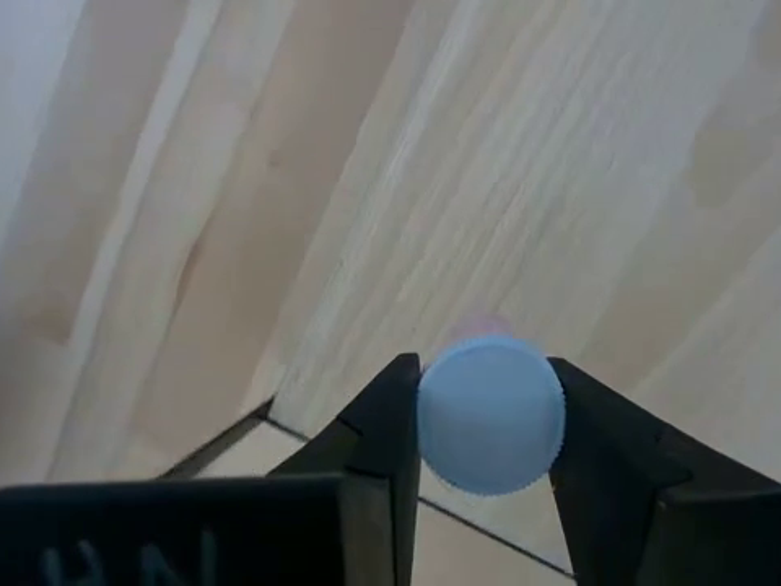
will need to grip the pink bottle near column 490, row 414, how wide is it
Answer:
~0.027 m.
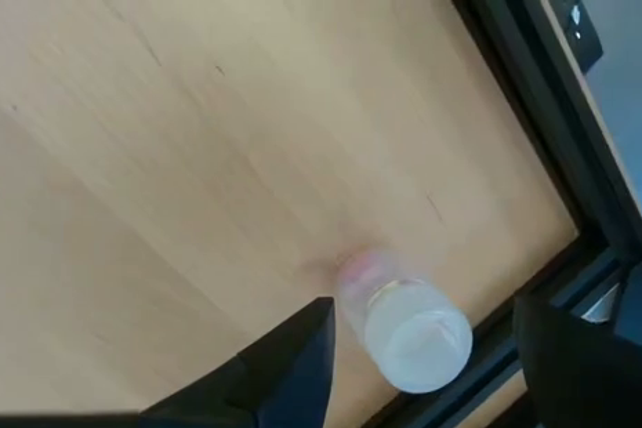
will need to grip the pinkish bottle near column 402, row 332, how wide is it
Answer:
~0.030 m.
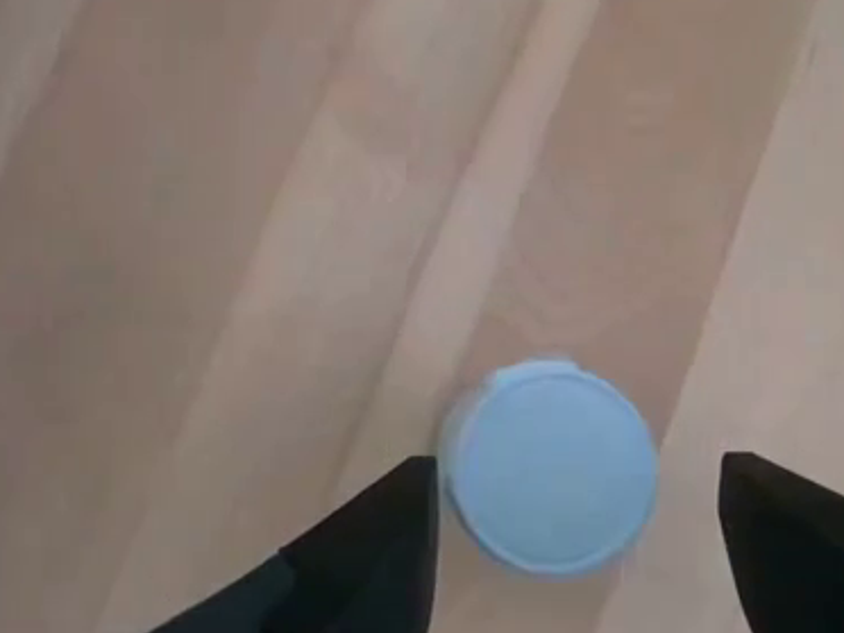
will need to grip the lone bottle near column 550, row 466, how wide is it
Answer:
~0.029 m.
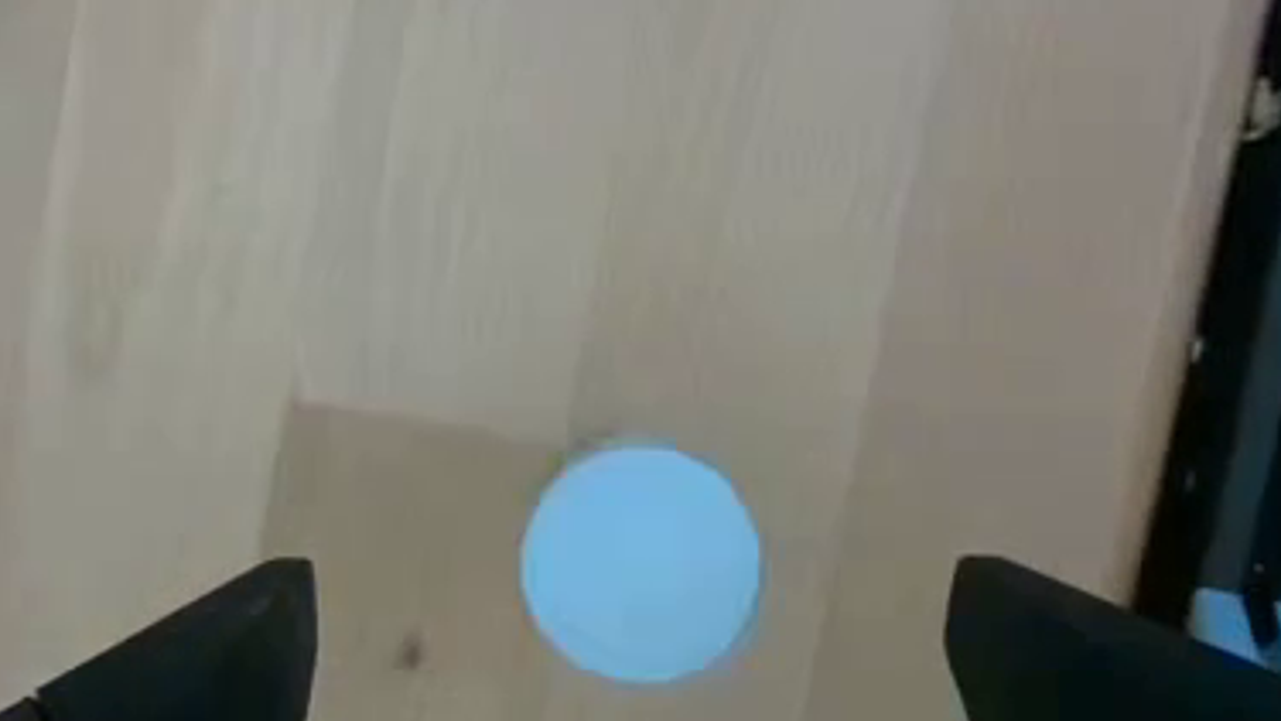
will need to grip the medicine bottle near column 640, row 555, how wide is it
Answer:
~0.026 m.
